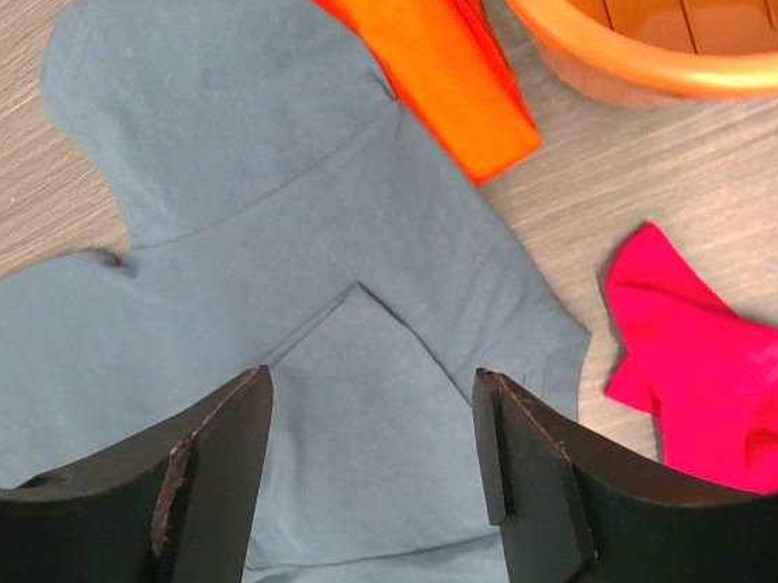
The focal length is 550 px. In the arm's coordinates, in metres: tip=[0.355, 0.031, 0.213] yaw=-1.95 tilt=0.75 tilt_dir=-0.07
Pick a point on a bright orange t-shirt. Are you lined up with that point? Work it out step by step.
Bright orange t-shirt: at (426, 30)
Going straight down, the gripper lands at: (465, 295)
Error right in the image ~ -0.020 m
Error up in the image ~ 0.143 m
Image right, in the arm's axes = (cos(yaw), sin(yaw)) = (cos(-1.95), sin(-1.95)) = (-0.370, -0.929)
Image up, in the arm's axes = (-sin(yaw), cos(yaw)) = (0.929, -0.370)
Move = error right * image right + error up * image up = -0.020 * (-0.370, -0.929) + 0.143 * (0.929, -0.370) = (0.140, -0.034) m
Target = tip + move = (0.355, 0.031) + (0.140, -0.034) = (0.495, -0.003) m
Distance to move = sqrt(0.140**2 + (-0.034)**2) = 0.144 m
Lined up (within 0.02 m)? 0.144 >= 0.02, so no
